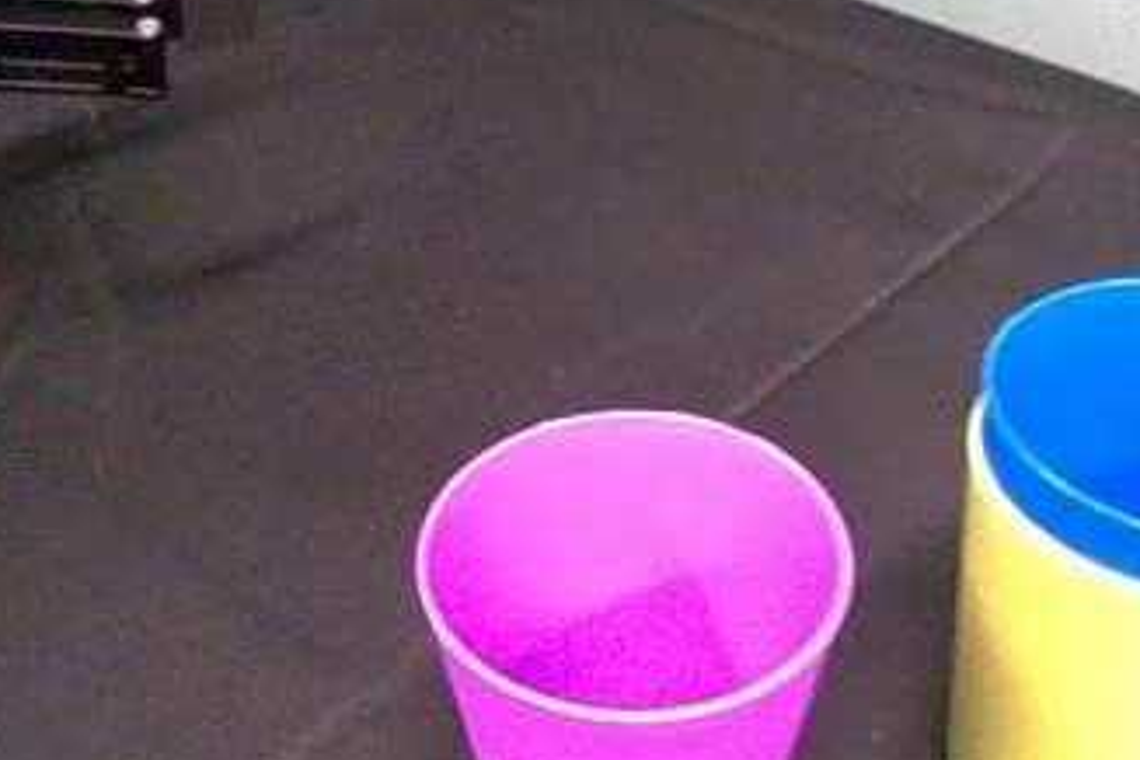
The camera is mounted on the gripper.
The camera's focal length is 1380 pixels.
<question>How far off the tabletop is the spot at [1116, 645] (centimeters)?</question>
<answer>6.9 centimeters</answer>
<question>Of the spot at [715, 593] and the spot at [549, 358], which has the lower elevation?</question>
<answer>The spot at [549, 358]</answer>
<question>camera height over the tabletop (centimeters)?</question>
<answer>22.6 centimeters</answer>
